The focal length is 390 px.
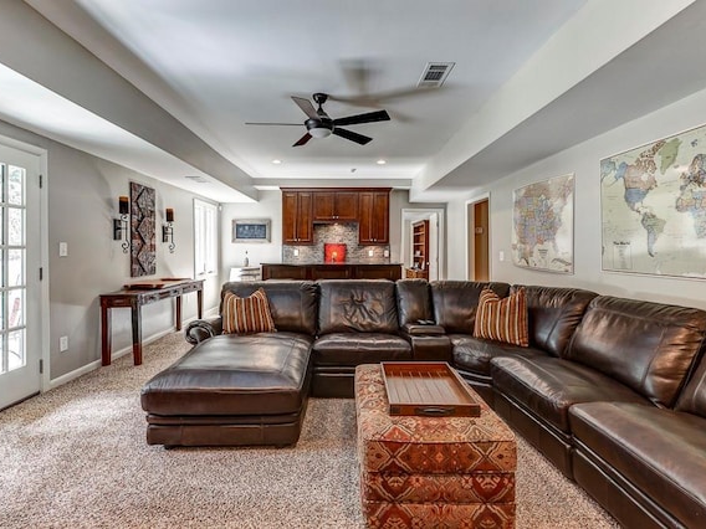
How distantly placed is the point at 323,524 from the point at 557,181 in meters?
3.72

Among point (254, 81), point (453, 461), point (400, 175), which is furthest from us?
point (400, 175)

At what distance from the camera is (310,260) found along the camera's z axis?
25.5 ft

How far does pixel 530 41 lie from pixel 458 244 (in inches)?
189

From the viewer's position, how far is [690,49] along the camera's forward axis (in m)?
1.95

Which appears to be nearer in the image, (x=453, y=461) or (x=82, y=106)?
(x=453, y=461)

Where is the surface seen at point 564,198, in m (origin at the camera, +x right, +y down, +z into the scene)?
(2.05, -0.65, 3.88)

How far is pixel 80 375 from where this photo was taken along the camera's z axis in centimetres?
368

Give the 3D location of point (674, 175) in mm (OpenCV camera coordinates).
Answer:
(2106, -584, 2647)

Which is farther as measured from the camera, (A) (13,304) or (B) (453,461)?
(A) (13,304)

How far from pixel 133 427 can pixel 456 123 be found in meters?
4.09

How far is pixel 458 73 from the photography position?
3100 millimetres

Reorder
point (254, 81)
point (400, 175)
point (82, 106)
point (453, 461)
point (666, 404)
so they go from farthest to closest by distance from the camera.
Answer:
point (400, 175) > point (254, 81) > point (82, 106) > point (666, 404) > point (453, 461)

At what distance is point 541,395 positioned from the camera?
7.20ft

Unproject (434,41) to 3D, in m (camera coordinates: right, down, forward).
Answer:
(0.54, -1.48, 2.61)

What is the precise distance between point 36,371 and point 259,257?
486cm

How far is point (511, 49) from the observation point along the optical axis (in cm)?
272

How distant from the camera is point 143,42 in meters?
2.56

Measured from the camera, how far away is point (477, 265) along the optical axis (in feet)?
22.1

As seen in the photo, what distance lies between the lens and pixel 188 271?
6227mm

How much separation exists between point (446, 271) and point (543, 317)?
4.58 metres

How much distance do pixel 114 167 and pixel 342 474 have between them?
4.03m
